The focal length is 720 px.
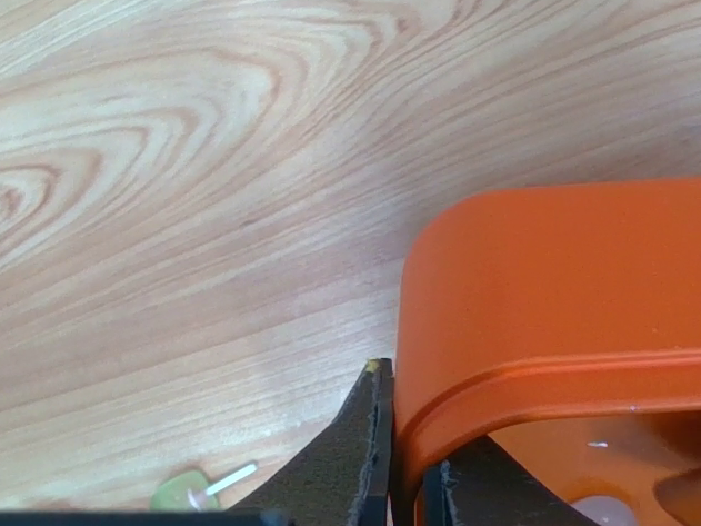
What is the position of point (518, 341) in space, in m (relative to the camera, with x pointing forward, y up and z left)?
(0.095, -0.011, -0.023)

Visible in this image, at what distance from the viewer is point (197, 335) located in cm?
25.6

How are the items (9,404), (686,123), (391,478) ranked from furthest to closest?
(9,404)
(686,123)
(391,478)

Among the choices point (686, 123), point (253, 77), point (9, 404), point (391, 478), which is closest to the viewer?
point (391, 478)

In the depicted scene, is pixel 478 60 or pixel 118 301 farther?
pixel 118 301

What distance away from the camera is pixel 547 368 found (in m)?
0.091

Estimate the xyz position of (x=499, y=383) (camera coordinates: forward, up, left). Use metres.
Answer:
(0.092, -0.016, -0.020)

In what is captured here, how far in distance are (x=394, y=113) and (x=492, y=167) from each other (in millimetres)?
36

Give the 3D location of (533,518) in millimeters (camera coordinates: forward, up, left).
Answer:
(72, -27, -19)

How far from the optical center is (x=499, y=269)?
108 mm

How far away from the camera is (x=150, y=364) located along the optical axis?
26.1cm

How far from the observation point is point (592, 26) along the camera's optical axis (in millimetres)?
221

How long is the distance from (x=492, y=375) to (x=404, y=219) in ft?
0.487

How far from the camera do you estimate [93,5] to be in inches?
9.87

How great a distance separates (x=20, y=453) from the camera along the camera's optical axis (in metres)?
0.274

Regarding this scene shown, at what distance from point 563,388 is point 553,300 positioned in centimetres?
1.5

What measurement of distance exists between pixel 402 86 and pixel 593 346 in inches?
6.24

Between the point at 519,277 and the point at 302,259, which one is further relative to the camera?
the point at 302,259

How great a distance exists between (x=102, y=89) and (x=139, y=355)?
3.61 inches

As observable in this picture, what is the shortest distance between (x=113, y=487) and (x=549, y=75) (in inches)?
8.28

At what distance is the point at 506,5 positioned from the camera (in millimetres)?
225

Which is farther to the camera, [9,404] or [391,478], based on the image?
[9,404]

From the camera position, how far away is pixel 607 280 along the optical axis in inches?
3.97
